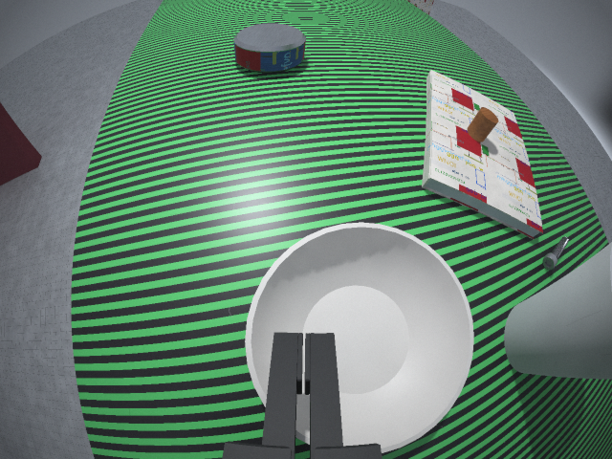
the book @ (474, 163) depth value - 21.8 cm.
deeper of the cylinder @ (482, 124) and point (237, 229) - The cylinder @ (482, 124).
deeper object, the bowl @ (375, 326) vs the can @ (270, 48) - The can.
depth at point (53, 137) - 111.0 cm.
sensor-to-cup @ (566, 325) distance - 10.0 cm.
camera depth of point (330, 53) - 30.5 cm.
